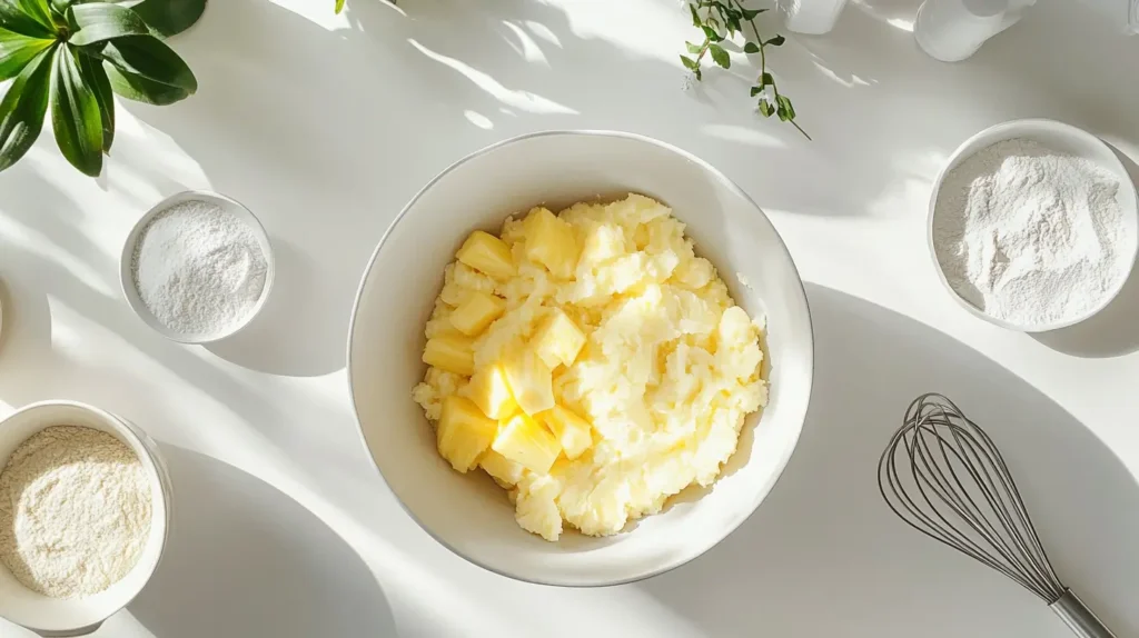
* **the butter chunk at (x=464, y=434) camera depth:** 54.3 centimetres.
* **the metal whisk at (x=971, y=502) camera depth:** 59.9 centimetres.
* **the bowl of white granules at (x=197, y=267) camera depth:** 59.0 centimetres.
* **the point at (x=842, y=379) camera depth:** 60.2 centimetres.
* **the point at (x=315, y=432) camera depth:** 60.4 centimetres.
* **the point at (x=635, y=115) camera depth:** 60.5 centimetres.
